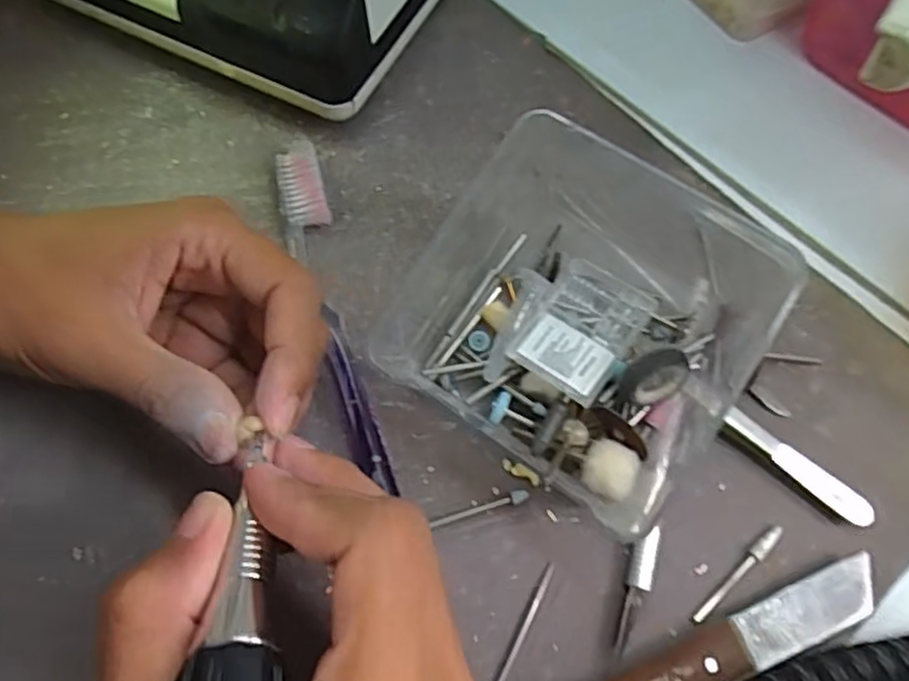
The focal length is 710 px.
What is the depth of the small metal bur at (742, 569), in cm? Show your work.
Edge pixels: (780, 526), (694, 624)
Physical size ≈ 4.4 cm
Size in pixels = sqrt((780 - 694)^2 + (624 - 526)^2) = 130 px
Distance from the camera = focal length * physical size / size in pixels = 710 * 4.4 / 130 = 24.0 cm
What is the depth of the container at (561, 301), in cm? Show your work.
Edge pixels: (447, 215), (729, 411)
Physical size ≈ 12.3 cm
Size in pixels = sqrt((729 - 447)^2 + (411 - 215)^2) = 343 px
Distance from the camera = focal length * physical size / size in pixels = 710 * 12.3 / 343 = 25.5 cm
